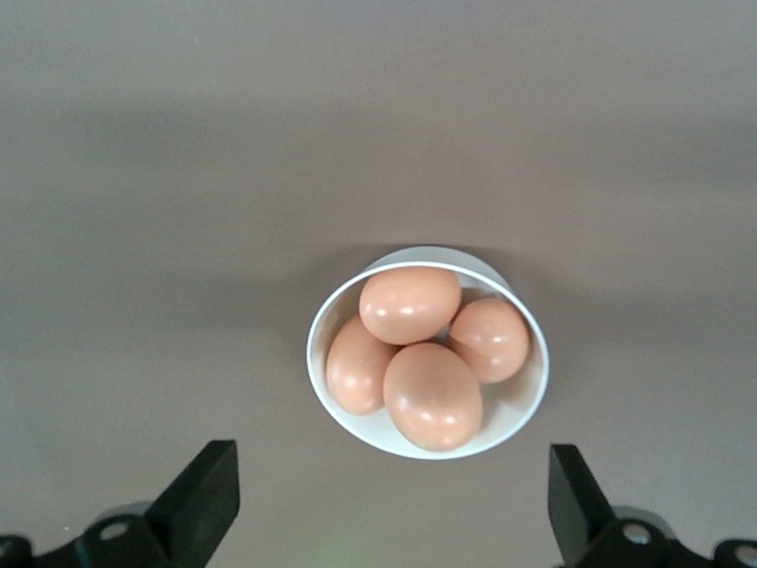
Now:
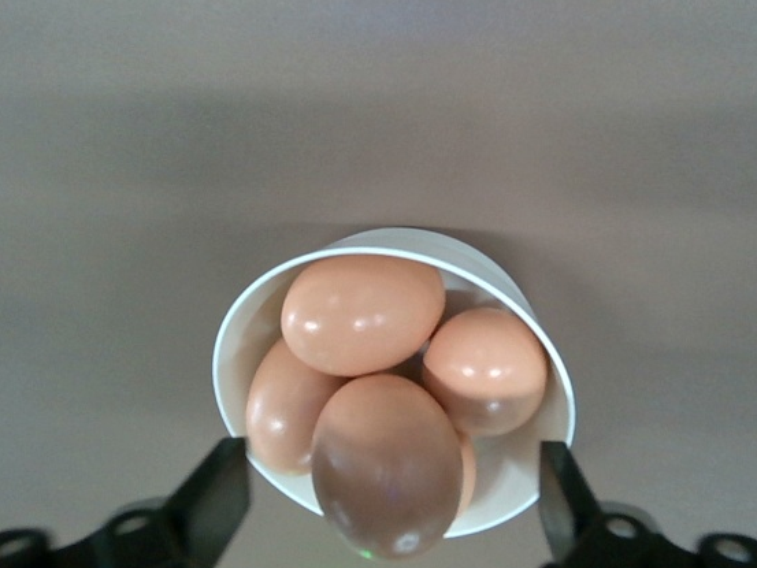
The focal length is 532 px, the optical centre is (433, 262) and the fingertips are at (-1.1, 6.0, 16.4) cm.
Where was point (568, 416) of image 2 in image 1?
[544, 367]
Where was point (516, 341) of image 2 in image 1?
[510, 318]
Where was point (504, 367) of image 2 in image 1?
[503, 335]
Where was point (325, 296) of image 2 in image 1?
[387, 293]
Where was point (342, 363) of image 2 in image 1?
[400, 336]
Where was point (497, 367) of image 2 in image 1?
[498, 336]
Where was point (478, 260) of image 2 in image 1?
[480, 266]
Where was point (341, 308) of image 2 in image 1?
[398, 301]
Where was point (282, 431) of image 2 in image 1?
[355, 385]
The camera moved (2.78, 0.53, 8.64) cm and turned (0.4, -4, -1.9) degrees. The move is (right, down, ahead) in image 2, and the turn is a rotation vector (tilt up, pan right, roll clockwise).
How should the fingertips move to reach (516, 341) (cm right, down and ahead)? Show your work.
Match in image 1: (510, 318)
Lens distortion: small
Corrected for the turn = (510, 318) rotated by (-0.4, 4, 1.9) degrees = (546, 326)
Shift in x = 546 - 516 = 30 px
Pixels from centre = 546 - 433 = 113 px
Depth = (focal length * move right - pixels from centre * move ahead) / shift = (532 * 2.78 - 113 * 8.64) / 30 = (1478.96 - 976.32) / 30 = 502.64 / 30 = 16.8 cm
Right of the camera = (x - centre x) * depth / focal length = (516 - 433) * 16.8 / 532 = 2.6 cm
Down from the camera = (y - centre y) * depth / focal length = (341 - 262) * 16.8 / 532 = 2.5 cm
From the fingertips = (right, down, depth) - fingertips = (2.6, 2.5, 16.8) - (-1.1, 6.0, 16.4) = (3.7, -3.5, 0.4) cm
Between the fingers? no
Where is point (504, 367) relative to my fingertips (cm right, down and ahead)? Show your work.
Match in image 1: (503, 335)
Lens distortion: small
Corrected for the turn = (503, 335) rotated by (-0.4, 4, 1.9) degrees = (539, 343)
Shift in x = 539 - 504 = 35 px
Pixels from centre = 539 - 433 = 106 px
Depth = (focal length * move right - pixels from centre * move ahead) / shift = (532 * 2.78 - 106 * 8.64) / 35 = (1478.96 - 915.84) / 35 = 563.12 / 35 = 16.1 cm
Right of the camera = (x - centre x) * depth / focal length = (504 - 433) * 16.1 / 532 = 2.1 cm
Down from the camera = (y - centre y) * depth / focal length = (367 - 262) * 16.1 / 532 = 3.2 cm
From the fingertips = (right, down, depth) - fingertips = (2.1, 3.2, 16.1) - (-1.1, 6.0, 16.4) = (3.2, -2.8, -0.3) cm
Between the fingers? no
